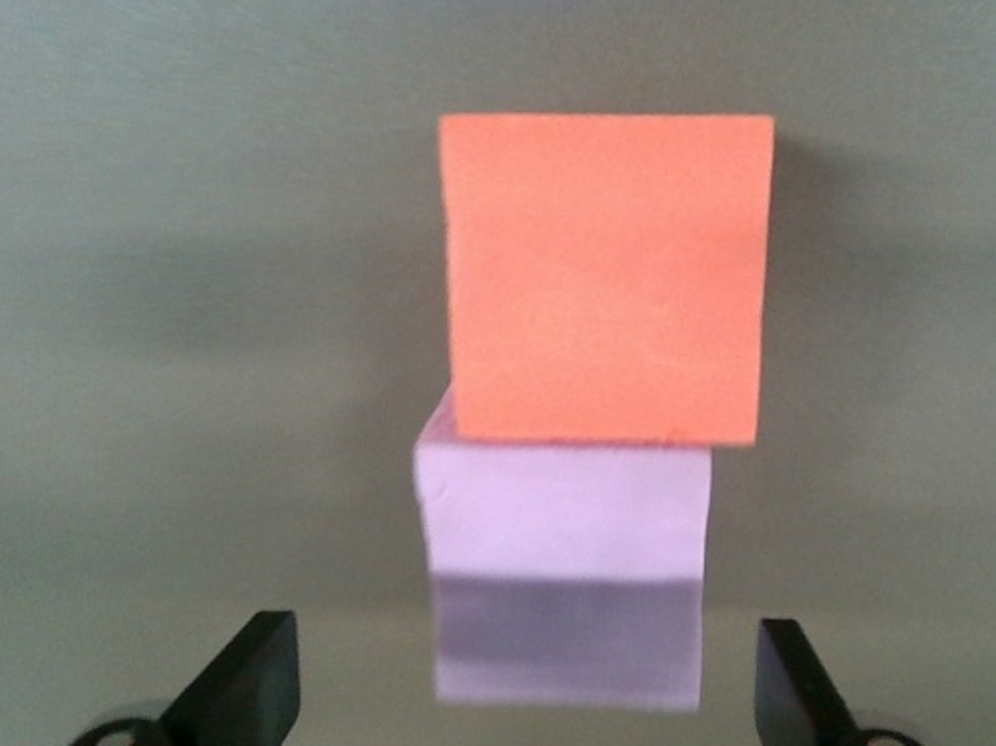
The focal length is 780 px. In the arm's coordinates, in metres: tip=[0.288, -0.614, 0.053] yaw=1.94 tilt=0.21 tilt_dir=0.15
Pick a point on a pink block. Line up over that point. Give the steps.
Pink block: at (562, 564)
Spot straight below the gripper: (529, 649)
Gap right in the picture ≈ 0.007 m
Gap up in the picture ≈ 0.021 m
Picture right, in the arm's axes = (cos(yaw), sin(yaw)) = (cos(1.94), sin(1.94)) = (-0.361, 0.933)
Picture up, in the arm's axes = (-sin(yaw), cos(yaw)) = (-0.933, -0.361)
Move = gap right · picture right + gap up · picture up = 0.007 · (-0.361, 0.933) + 0.021 · (-0.933, -0.361) = (-0.022, -0.001) m
Goal = tip + move = (0.288, -0.614) + (-0.022, -0.001) = (0.266, -0.615) m
Length of the move = √((-0.022)² + (-0.001)²) = 0.022 m
Lined up to begin with (within 0.02 m)? 0.022 ≥ 0.02, so no
